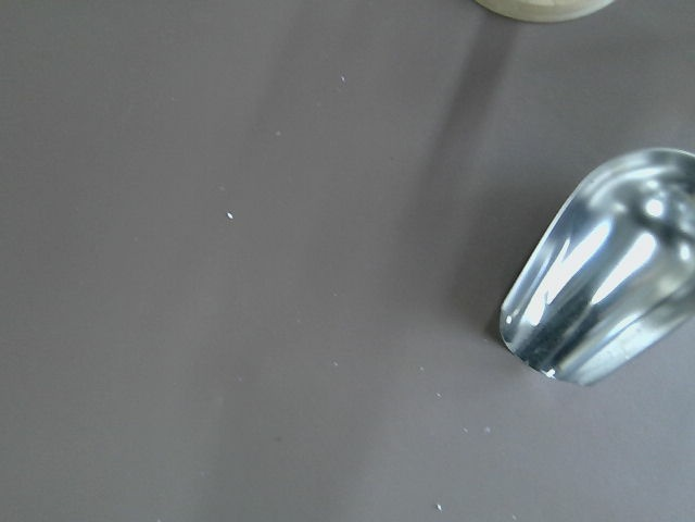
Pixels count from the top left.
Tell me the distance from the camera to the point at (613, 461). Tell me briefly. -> 0.304 m.
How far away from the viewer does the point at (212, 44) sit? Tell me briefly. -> About 0.345 m from the camera.
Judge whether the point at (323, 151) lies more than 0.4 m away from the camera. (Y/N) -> N.
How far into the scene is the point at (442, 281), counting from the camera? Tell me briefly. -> Somewhere near 0.320 m.
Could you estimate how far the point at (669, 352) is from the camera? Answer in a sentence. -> The camera is 0.310 m from the point at (669, 352).
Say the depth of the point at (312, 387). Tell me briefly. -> Roughly 0.316 m from the viewpoint.
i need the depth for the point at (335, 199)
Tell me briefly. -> Approximately 0.329 m.
